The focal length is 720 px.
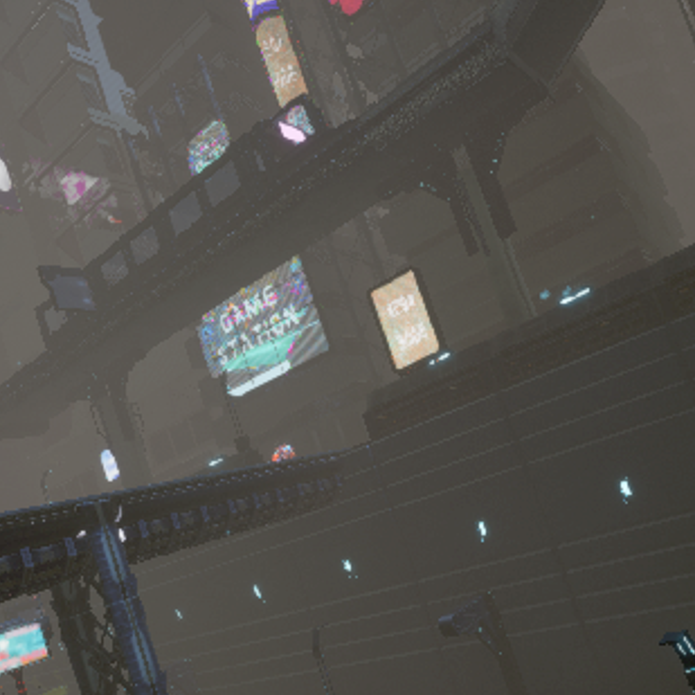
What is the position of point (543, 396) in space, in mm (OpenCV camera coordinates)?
(6907, 1943, 26135)

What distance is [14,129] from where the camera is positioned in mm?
69162

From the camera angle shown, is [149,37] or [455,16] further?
[149,37]

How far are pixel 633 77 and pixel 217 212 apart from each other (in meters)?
60.2

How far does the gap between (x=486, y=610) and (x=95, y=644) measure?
14.2m

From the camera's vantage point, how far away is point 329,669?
101 ft

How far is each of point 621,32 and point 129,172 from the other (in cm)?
5244

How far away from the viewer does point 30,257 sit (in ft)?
224

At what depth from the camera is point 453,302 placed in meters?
39.9

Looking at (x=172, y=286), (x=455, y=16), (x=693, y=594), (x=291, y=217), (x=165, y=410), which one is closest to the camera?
(x=693, y=594)

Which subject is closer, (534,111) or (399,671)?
(399,671)

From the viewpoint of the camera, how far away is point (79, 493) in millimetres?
64907

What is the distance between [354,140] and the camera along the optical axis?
31626 mm

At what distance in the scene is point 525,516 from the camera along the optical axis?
26510 millimetres

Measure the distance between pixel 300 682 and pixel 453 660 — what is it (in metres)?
8.31

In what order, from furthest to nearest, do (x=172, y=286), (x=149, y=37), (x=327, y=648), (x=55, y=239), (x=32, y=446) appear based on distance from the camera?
(x=32, y=446) > (x=55, y=239) > (x=149, y=37) > (x=172, y=286) > (x=327, y=648)

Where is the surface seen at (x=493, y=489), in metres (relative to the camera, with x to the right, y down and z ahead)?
(5.47, 5.48, 26.98)

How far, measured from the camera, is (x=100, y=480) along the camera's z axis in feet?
206

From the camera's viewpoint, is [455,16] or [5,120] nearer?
[455,16]

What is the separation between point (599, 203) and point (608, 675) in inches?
885

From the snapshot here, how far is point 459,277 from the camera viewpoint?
40.5 metres

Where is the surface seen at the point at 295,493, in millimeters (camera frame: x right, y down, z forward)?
(-2066, 5837, 27592)

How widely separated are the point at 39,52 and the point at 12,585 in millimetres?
62496
